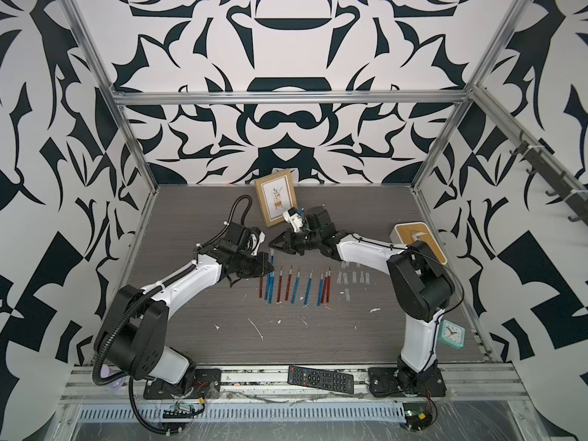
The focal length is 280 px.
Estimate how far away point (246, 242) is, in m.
0.72
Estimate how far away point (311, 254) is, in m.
1.01
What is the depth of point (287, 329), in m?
0.85
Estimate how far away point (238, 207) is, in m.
0.72
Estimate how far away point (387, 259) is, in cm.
56.1
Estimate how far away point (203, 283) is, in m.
0.58
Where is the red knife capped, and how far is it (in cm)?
(287, 293), 92.2 cm
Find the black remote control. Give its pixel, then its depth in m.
(300, 375), 0.761 m
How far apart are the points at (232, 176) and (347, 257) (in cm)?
71.7
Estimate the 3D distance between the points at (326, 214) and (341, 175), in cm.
52.4
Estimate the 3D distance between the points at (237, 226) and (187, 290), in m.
0.22
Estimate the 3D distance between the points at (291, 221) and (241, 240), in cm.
21.8
